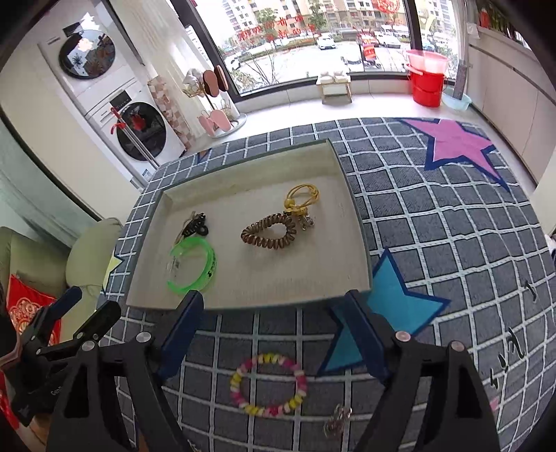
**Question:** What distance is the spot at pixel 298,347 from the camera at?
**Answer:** 0.173 meters

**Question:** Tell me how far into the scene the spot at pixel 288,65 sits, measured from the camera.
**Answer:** 1.417 meters

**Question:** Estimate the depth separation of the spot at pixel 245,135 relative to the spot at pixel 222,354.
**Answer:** 1.352 meters

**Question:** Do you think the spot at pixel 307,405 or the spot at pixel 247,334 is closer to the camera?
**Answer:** The spot at pixel 307,405

